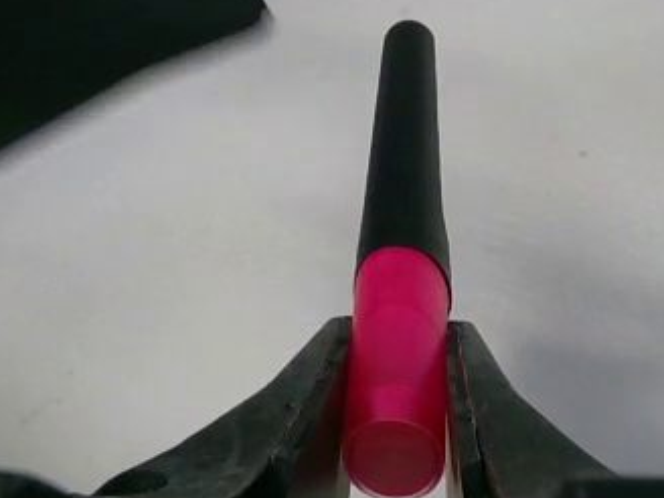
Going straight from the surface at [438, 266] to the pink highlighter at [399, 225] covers 1.1 cm.
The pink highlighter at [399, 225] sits 15.0 cm from the camera.
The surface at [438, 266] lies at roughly 14.5 cm from the camera.
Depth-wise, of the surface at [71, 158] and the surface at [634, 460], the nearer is the surface at [634, 460].
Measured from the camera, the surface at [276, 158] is 42.9 cm away.
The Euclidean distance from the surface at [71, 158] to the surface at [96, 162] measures 2.6 cm.
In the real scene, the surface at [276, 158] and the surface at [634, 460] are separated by 24.1 cm, point to point.
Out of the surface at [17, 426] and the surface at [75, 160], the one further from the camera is the surface at [75, 160].
